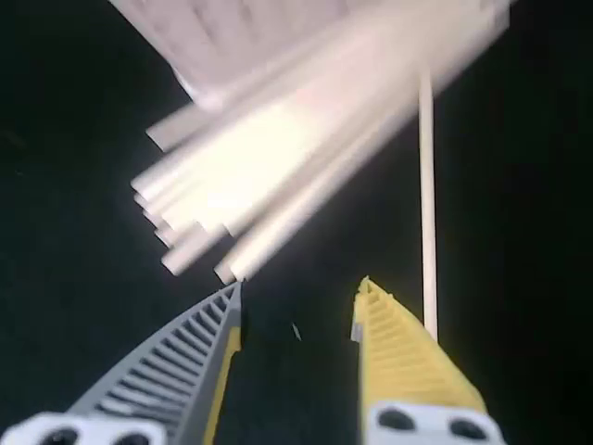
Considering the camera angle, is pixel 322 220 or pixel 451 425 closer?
pixel 451 425

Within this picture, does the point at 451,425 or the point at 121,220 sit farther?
the point at 121,220

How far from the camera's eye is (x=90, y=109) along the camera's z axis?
221 mm

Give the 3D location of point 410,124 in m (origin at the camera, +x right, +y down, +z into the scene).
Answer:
(0.057, -0.042, 0.194)

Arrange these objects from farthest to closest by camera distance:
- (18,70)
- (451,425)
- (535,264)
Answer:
(18,70), (535,264), (451,425)

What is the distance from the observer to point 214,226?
207 millimetres

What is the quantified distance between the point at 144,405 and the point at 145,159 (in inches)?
6.18

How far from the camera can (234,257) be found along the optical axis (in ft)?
0.68

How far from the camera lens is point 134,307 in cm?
21.2

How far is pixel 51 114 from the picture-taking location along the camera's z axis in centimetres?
22.5

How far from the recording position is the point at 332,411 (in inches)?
7.74

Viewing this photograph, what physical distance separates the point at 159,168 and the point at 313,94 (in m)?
0.09

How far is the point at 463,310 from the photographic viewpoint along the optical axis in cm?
18.8

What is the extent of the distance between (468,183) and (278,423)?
5.57 inches

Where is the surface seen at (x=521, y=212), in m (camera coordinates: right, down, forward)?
(0.103, -0.002, 0.186)

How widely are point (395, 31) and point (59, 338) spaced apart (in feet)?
0.74

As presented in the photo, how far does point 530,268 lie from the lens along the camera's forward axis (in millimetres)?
185

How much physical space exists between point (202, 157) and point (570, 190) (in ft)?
0.55

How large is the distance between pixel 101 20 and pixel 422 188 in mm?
184

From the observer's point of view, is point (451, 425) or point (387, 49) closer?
point (451, 425)

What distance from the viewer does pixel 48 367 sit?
0.722 feet

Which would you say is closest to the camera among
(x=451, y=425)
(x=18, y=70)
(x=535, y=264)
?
(x=451, y=425)

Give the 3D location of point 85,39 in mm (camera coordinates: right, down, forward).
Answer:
(-105, -93, 222)
